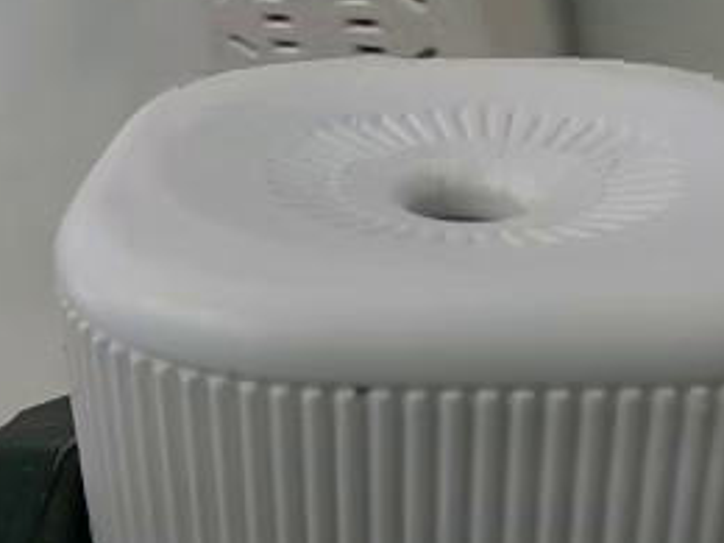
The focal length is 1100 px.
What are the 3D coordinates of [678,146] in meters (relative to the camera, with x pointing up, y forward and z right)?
(0.009, 0.082, 0.024)

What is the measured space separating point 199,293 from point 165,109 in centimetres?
3.4

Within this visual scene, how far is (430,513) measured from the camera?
61 mm

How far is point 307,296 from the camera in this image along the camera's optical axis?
60 millimetres

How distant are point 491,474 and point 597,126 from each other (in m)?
0.038

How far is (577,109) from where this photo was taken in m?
0.092

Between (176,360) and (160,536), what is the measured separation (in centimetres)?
1.2

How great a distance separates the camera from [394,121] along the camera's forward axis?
91 mm

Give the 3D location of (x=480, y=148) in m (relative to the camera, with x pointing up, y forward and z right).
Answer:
(0.010, 0.086, 0.009)

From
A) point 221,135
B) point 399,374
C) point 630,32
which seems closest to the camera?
point 399,374

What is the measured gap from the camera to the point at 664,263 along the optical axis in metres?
0.062

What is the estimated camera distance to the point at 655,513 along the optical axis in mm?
60

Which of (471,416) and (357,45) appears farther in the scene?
(357,45)

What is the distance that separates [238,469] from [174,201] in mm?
19

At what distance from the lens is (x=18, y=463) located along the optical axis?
0.250 feet

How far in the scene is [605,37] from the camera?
8.78 inches

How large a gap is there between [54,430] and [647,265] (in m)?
0.045

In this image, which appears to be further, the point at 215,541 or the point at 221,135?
the point at 221,135

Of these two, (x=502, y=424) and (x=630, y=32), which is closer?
(x=502, y=424)

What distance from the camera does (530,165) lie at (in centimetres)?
8.3

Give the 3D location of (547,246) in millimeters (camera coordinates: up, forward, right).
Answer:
(1, 64, 11)

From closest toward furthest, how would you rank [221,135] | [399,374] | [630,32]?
1. [399,374]
2. [221,135]
3. [630,32]
